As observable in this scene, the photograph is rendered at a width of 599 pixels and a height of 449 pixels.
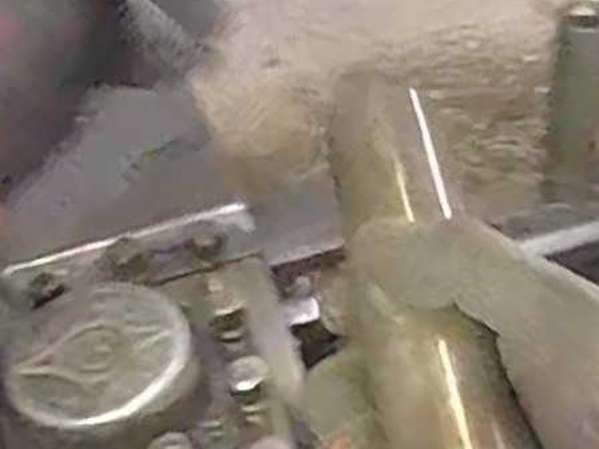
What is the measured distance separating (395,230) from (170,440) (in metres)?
0.177

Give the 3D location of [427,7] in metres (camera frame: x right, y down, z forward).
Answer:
(0.339, -0.577, 2.682)

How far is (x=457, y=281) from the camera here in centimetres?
29.3

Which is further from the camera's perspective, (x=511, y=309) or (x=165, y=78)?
(x=165, y=78)

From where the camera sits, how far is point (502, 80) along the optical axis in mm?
1505

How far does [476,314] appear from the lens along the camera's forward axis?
0.293 m

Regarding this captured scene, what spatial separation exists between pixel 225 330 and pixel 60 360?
0.083m

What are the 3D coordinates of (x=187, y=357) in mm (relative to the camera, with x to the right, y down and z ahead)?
(-51, 60, 461)

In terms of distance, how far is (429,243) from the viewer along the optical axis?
295 millimetres

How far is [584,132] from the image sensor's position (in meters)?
0.813

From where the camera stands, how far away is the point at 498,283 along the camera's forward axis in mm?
291

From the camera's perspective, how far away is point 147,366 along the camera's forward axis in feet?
1.507

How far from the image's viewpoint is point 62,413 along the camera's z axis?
44.7cm

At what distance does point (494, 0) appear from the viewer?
8.661ft

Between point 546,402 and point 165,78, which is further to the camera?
point 165,78

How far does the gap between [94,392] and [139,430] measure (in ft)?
0.087

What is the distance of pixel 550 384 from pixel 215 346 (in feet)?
0.836

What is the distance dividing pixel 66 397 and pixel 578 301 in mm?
257

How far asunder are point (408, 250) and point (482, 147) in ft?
3.311

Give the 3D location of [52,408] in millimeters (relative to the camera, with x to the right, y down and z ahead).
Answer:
(-108, 81, 449)
